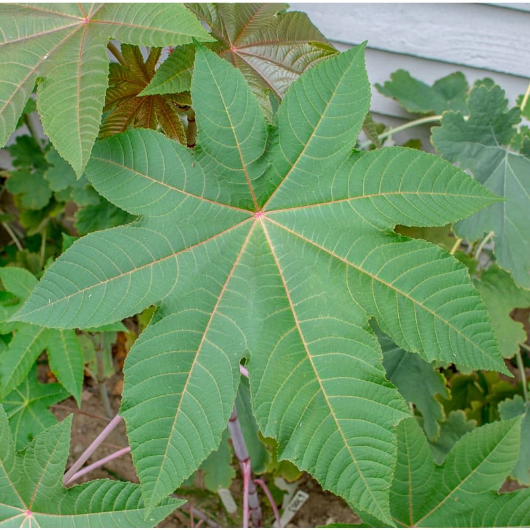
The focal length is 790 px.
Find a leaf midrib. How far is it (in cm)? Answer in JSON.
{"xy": [313, 366], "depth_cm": 54.1}
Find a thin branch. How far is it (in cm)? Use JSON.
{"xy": [103, 379], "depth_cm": 93.0}
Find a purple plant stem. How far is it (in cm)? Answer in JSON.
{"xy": [245, 470], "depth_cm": 71.6}
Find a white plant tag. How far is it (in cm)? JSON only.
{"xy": [293, 507], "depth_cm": 92.5}
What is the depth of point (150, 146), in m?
0.56
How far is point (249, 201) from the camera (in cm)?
56.9
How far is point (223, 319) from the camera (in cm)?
54.9
